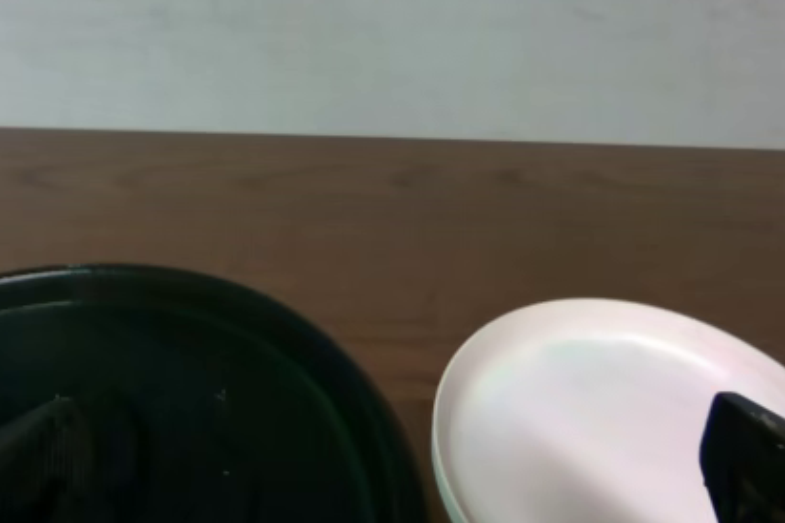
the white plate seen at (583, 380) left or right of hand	right
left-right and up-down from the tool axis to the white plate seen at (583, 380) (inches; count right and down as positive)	4.1, 5.5
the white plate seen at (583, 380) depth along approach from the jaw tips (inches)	7.6
